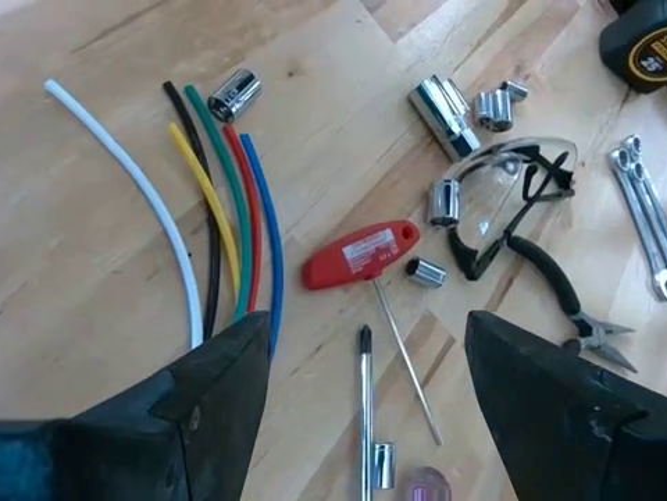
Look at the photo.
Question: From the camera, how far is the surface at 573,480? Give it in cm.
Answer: 6.7 cm

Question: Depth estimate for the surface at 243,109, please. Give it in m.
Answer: 0.240 m

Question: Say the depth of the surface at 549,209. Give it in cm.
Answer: 35.0 cm

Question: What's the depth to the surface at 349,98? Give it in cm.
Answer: 27.9 cm

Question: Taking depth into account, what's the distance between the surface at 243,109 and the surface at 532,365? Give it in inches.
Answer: 8.1 in

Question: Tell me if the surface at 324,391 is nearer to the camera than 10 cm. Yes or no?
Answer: No

